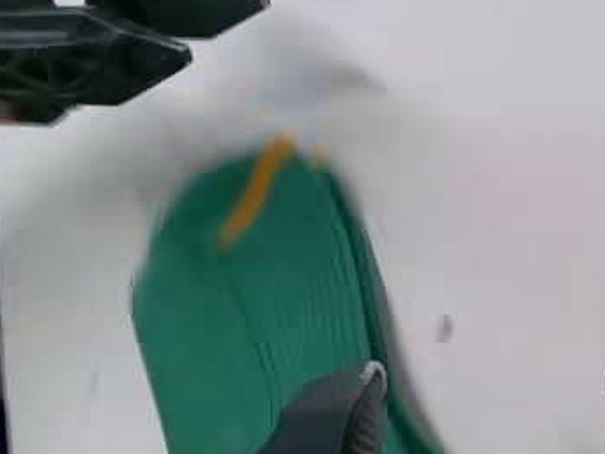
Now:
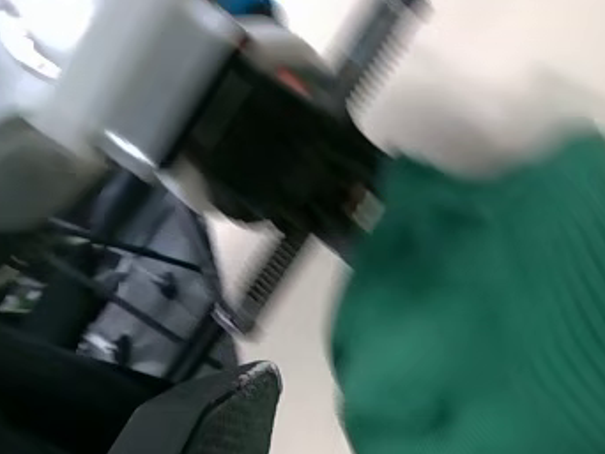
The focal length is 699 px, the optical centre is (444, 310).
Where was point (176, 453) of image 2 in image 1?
on the gripper
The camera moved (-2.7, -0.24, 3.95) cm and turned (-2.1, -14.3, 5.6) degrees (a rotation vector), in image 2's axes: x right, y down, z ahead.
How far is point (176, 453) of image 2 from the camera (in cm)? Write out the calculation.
Match in image 1: it moves with the camera, so can't triangulate
Depth by eye ≈ 6.8 cm
